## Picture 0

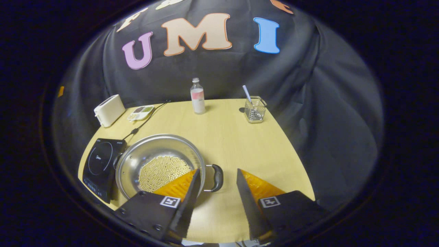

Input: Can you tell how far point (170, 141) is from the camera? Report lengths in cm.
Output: 31 cm.
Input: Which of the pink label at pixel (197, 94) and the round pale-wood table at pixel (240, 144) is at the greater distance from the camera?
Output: The pink label.
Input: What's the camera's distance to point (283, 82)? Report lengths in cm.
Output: 58 cm.
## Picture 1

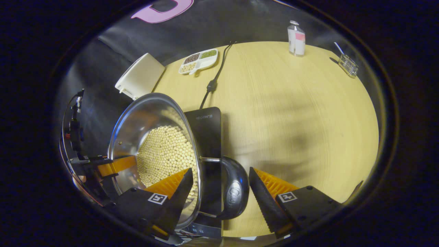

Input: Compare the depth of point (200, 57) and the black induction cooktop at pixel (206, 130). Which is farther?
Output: Point (200, 57).
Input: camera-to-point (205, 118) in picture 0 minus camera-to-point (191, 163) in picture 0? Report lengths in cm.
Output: 22 cm.
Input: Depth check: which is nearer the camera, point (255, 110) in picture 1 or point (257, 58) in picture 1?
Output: Point (255, 110) in picture 1.
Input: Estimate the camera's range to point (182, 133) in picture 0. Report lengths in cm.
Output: 43 cm.
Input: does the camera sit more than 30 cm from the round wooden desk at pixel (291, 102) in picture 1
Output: Nope.
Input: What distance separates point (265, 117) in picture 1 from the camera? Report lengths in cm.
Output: 23 cm.
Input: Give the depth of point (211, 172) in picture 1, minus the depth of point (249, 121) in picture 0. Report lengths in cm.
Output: -30 cm.
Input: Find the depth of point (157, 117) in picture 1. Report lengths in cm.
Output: 22 cm.
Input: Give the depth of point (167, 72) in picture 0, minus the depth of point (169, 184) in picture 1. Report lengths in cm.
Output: 45 cm.
